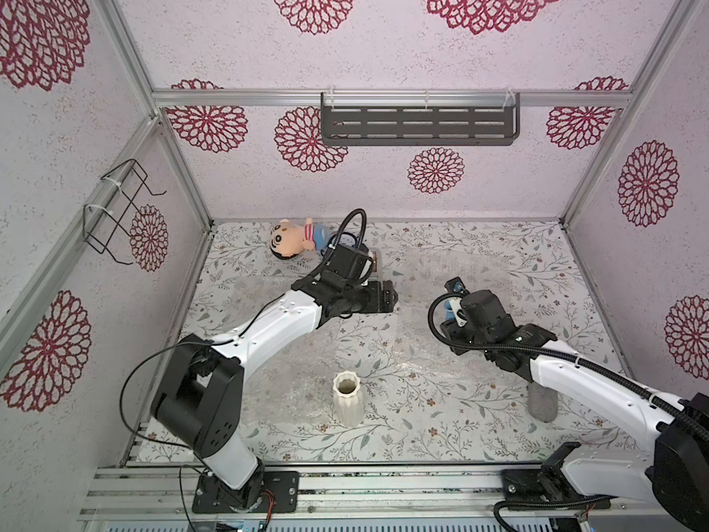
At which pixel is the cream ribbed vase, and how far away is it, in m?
(348, 407), 0.728 m
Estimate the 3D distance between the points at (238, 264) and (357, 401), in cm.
60.0
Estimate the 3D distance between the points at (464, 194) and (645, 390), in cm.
83.2
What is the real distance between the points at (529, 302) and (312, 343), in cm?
59.6
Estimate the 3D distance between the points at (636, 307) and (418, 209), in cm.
66.3
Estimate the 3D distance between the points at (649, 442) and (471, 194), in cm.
87.8
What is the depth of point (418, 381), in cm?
90.6
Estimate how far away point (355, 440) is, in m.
0.82
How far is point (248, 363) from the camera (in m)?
0.49
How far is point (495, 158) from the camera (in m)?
1.11
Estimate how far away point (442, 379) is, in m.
0.91
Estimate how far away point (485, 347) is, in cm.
67.1
